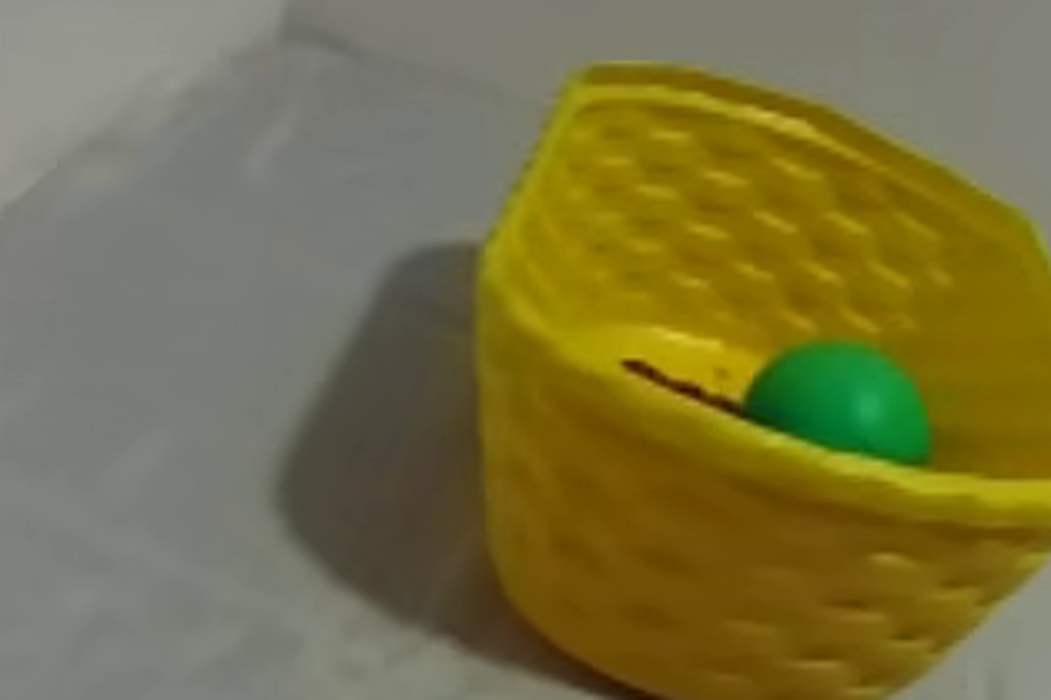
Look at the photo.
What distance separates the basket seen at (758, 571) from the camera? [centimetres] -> 32.9 cm
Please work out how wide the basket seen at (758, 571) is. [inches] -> 6.4 in
